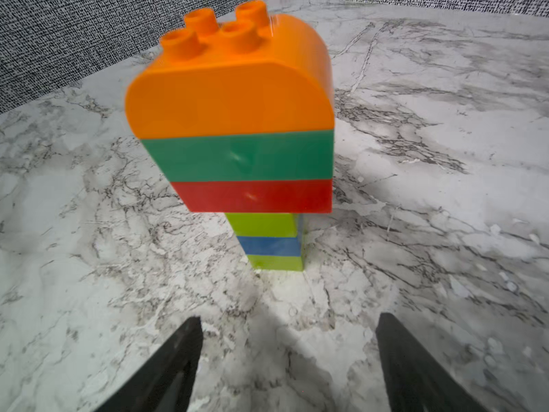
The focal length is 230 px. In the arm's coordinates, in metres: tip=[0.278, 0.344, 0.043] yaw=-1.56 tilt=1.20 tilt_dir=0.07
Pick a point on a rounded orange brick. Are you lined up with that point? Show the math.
Rounded orange brick: at (231, 93)
Where the gripper would land if lowered straight down: (297, 348)
Gap right in the image: about -0.005 m
Gap up in the image: about 0.033 m
Image right, in the arm's axes = (cos(yaw), sin(yaw)) = (cos(-1.56), sin(-1.56)) = (0.011, -1.000)
Image up, in the arm's axes = (-sin(yaw), cos(yaw)) = (1.000, 0.011)
Move = gap right * image right + gap up * image up = -0.005 * (0.011, -1.000) + 0.033 * (1.000, 0.011) = (0.033, 0.005) m
Target = tip + move = (0.278, 0.344) + (0.033, 0.005) = (0.311, 0.349) m
Length of the move = sqrt(0.033^2 + 0.005^2) = 0.033 m
Lined up (within 0.02 m)? 0.033 >= 0.02, so no
